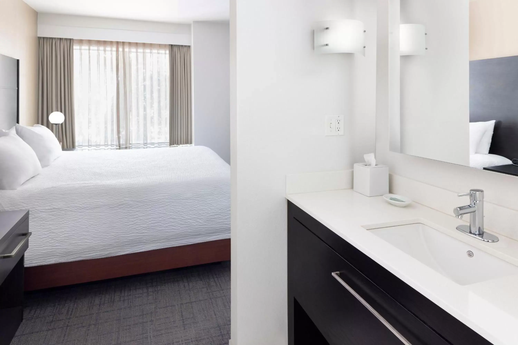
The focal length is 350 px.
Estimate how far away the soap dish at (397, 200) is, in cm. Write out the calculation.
Edges: (383, 196), (410, 203)
Physical span ≈ 12.2 cm
Span in pixels = √((410 − 383)² + (203 − 196)²) = 28 px
Depth = focal length × physical span / span in pixels = 350 × 12.2 / 28 = 152.5 cm
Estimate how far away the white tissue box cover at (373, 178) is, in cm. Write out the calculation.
Edges: (353, 180), (388, 180)
Physical span ≈ 16.8 cm
Span in pixels = 388 − 353 = 35 px
Depth = focal length × physical span / span in pixels = 350 × 16.8 / 35 = 168.0 cm
